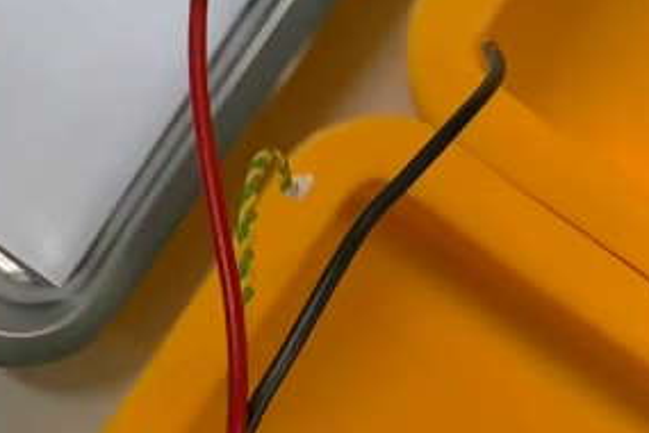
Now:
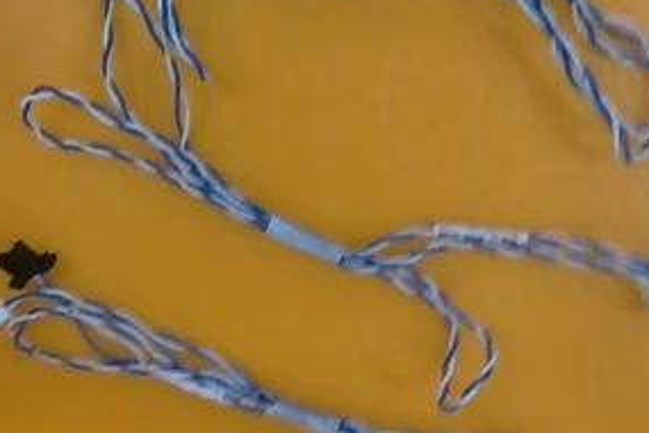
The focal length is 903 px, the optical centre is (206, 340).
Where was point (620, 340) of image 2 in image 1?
out of view
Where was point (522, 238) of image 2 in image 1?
out of view
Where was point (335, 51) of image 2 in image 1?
out of view
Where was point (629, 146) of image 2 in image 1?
out of view
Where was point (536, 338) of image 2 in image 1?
out of view
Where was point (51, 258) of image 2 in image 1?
out of view
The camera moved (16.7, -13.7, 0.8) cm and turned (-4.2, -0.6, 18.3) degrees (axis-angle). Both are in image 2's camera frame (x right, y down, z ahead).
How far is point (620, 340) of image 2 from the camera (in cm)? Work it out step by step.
Same point in image 1: out of view, so can't triangulate
Depth by eye ~ 22.5 cm
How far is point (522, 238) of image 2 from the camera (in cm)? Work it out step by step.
Same point in image 1: out of view, so can't triangulate
Depth by eye ~ 21.8 cm
